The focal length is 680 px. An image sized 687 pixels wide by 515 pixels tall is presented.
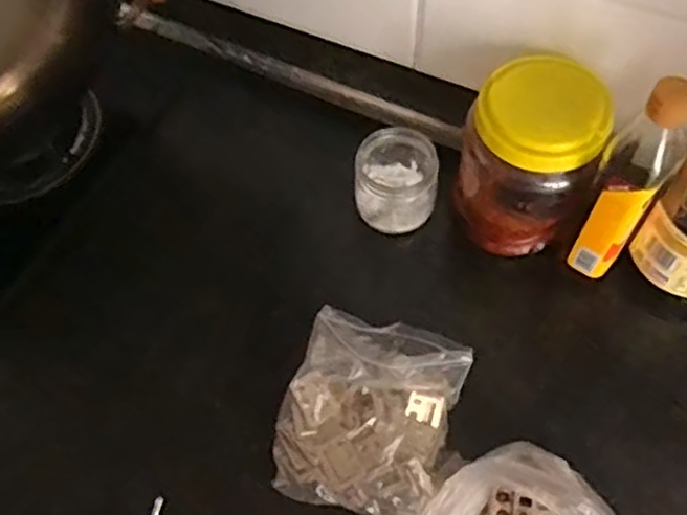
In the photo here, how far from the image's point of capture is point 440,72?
741mm

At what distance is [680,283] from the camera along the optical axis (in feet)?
2.093

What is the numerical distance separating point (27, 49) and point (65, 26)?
0.058 metres

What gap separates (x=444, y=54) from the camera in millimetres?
721

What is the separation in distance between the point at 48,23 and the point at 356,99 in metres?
0.370

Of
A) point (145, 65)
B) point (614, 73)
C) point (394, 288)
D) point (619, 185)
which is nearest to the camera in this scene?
point (619, 185)

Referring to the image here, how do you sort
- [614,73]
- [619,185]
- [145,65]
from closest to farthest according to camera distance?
1. [619,185]
2. [614,73]
3. [145,65]

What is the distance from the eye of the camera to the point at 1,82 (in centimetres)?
60.2

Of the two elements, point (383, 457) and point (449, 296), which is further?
point (449, 296)

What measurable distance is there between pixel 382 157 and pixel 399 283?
0.138 m

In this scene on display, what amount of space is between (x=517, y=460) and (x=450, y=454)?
0.078m

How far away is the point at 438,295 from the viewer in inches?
28.19

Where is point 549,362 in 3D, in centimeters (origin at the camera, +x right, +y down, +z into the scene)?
(20.7, 10.6, 68.4)

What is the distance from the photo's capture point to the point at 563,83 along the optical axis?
60.6 centimetres

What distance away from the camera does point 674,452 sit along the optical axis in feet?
2.030

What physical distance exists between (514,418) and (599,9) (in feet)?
1.239

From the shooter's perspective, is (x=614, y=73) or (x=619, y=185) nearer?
(x=619, y=185)

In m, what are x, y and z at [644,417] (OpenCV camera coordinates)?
(0.281, 0.149, 0.636)

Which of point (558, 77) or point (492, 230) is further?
point (492, 230)

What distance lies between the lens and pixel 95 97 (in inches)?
30.80

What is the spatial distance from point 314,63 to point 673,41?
42.9cm

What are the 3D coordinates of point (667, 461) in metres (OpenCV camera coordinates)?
(0.293, 0.184, 0.615)

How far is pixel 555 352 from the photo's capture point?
69.0cm
